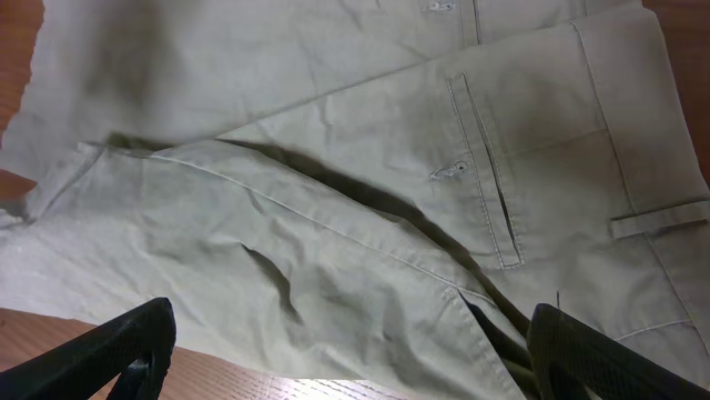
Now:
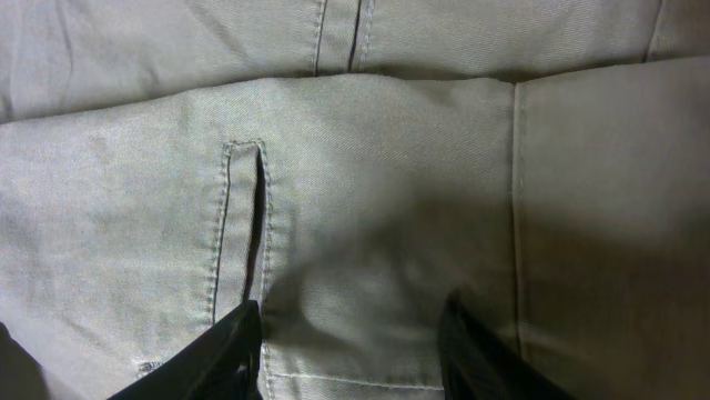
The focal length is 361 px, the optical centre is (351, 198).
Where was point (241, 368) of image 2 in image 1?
on the gripper
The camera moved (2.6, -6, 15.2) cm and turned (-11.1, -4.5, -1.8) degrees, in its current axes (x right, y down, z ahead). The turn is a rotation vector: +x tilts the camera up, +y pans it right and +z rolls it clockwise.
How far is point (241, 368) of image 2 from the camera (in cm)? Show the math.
Match in image 1: it moves with the camera, so can't triangulate
Depth ≈ 8.0 cm
